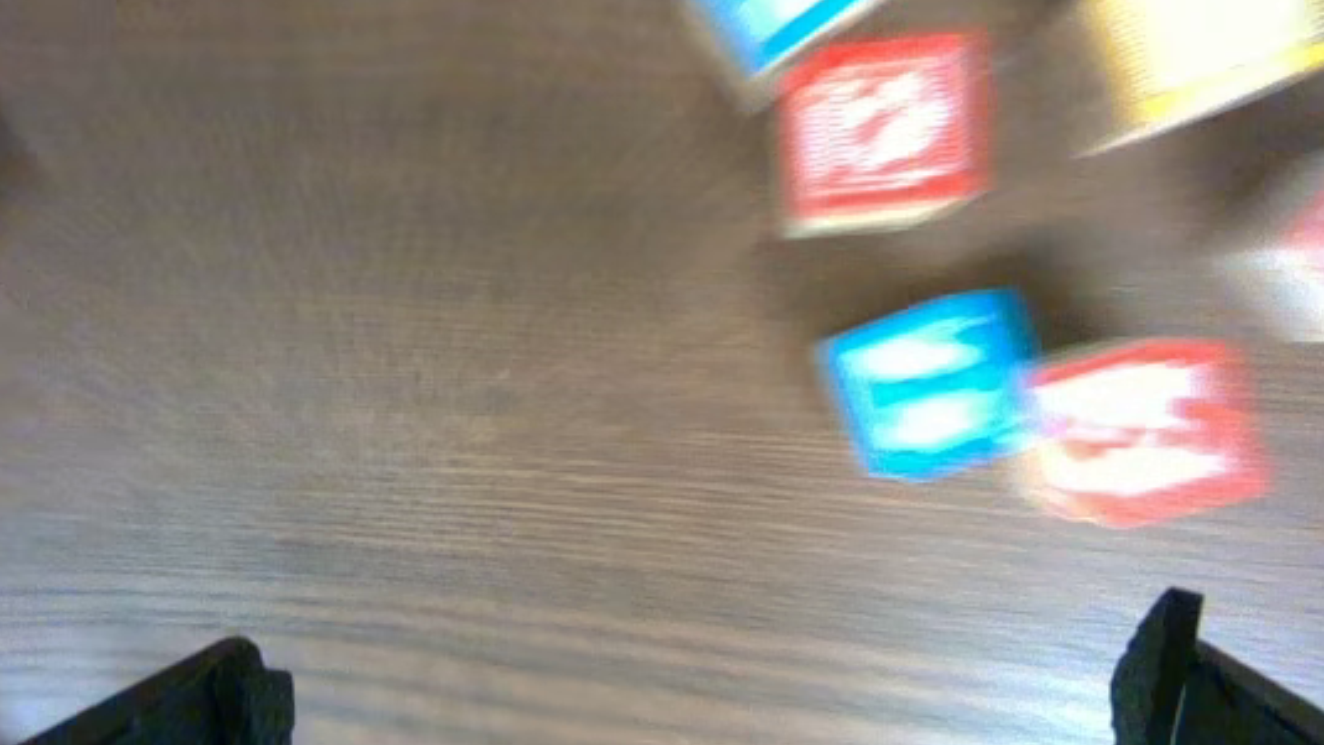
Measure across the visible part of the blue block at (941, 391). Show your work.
True size ~ 3.4 cm
Edges: (913, 307), (966, 467)
Apparent size = sqrt((966 - 913)**2 + (467 - 307)**2) = 169 px
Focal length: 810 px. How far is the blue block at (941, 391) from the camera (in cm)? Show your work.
Distance = focal length * true size / apparent size = 810 * 3.4 / 169 = 16.3 cm
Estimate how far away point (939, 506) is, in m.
0.195
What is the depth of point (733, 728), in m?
0.204
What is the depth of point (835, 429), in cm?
19.6
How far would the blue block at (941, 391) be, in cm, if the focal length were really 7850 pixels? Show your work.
Distance = focal length * true size / apparent size = 7850 * 3.4 / 169 = 157.9 cm
